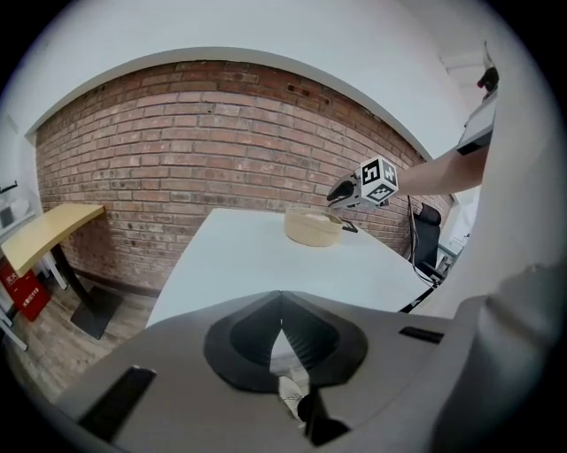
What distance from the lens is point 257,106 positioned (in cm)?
47.4

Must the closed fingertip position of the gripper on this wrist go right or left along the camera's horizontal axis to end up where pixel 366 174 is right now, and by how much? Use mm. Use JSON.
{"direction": "right", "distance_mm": 189}

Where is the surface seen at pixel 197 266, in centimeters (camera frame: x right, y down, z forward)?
(-19.0, 8.9, 26.1)

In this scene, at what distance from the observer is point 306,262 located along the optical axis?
0.36 metres

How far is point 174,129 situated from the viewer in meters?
0.42

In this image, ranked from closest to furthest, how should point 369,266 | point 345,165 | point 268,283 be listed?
point 268,283 < point 369,266 < point 345,165

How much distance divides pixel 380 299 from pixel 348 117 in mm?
858

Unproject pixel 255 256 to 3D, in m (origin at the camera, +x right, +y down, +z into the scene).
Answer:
(-0.072, 0.077, 0.344)

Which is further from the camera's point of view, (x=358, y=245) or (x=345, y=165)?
(x=345, y=165)

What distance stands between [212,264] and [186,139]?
1.889 feet

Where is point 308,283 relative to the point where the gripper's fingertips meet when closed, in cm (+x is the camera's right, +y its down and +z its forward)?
(5.0, 7.4, 17.4)

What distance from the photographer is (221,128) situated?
0.48 m

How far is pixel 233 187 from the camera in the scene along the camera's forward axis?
23.81 inches

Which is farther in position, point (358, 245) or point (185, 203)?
point (185, 203)

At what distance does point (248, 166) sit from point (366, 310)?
651mm

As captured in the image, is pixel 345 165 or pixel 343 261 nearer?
pixel 343 261

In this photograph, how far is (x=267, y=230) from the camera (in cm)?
49.5

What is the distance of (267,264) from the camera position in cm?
32.1

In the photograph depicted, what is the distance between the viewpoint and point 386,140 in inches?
26.75

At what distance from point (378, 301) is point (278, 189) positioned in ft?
1.99

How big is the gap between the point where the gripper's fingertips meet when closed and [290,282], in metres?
0.18

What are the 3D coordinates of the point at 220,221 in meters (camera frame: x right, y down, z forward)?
(-0.241, -0.020, 0.486)

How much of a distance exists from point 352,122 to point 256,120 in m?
0.53

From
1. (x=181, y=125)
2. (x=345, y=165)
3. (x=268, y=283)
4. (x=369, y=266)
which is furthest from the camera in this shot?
(x=345, y=165)

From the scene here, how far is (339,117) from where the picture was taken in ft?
1.86

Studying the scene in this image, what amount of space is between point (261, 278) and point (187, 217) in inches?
22.61

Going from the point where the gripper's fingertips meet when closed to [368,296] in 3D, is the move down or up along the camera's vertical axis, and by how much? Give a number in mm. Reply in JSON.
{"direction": "down", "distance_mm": 113}
